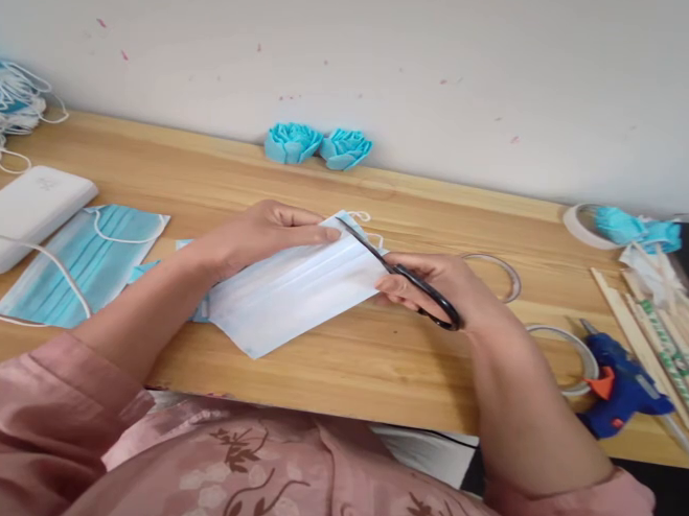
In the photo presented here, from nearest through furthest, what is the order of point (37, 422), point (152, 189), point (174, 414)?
point (37, 422) → point (152, 189) → point (174, 414)

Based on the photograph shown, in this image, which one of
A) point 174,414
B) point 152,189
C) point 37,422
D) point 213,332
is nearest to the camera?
point 37,422

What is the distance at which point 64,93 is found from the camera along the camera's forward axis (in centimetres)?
35.0

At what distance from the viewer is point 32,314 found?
0.828 ft

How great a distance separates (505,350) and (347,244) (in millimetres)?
163

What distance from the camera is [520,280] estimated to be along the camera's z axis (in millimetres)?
416

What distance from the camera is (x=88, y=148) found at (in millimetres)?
355

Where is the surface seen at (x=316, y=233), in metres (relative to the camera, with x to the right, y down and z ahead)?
(-0.022, -0.025, 0.249)

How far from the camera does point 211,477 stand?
6.79 inches

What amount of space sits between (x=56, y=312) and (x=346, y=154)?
0.378 meters

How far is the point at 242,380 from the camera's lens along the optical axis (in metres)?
0.278

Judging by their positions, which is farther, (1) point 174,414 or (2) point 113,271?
(1) point 174,414

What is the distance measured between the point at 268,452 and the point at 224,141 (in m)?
0.436

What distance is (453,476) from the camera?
46.1cm

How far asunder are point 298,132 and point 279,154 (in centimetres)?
3.9

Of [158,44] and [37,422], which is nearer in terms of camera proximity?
[37,422]

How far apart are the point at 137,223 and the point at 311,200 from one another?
199 millimetres

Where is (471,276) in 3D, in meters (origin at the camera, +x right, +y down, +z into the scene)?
(0.098, 0.019, 0.279)

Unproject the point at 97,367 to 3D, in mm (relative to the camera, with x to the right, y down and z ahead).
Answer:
(-169, 99, 199)

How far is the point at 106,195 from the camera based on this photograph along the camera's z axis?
0.331 meters

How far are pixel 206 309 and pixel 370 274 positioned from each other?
15.3 cm

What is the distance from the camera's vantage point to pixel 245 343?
0.284 metres

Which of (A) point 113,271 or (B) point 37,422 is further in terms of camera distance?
(A) point 113,271
